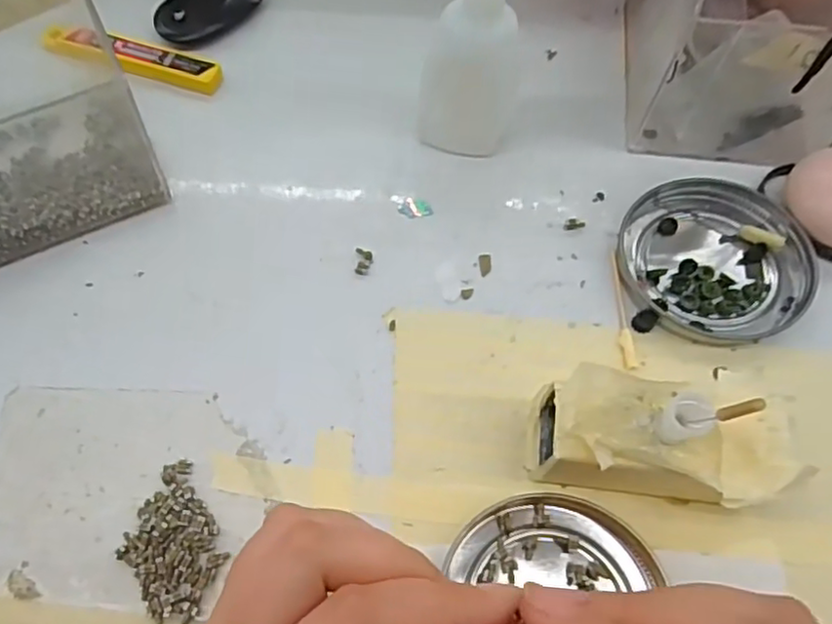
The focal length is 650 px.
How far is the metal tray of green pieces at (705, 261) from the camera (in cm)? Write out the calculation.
Edges: (615, 261), (817, 261)
Real size: about 8.7 cm
Size in pixels = 817 - 615 = 202 px
Depth = focal length * real size / size in pixels = 650 * 8.7 / 202 = 28.0 cm
